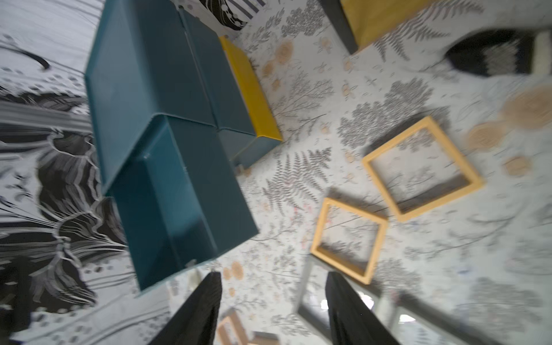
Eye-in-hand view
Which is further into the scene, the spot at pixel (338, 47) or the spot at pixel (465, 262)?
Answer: The spot at pixel (338, 47)
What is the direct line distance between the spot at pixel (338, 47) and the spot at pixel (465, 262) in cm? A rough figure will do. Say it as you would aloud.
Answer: Thirty-one centimetres
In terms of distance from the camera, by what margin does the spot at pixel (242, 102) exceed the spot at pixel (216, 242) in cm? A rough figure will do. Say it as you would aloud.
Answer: Fourteen centimetres
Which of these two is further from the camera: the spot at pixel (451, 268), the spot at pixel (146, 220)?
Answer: The spot at pixel (146, 220)
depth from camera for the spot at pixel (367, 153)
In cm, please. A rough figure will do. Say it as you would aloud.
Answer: Twenty-eight centimetres
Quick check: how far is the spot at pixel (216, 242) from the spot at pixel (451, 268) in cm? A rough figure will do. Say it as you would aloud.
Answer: Twenty-seven centimetres
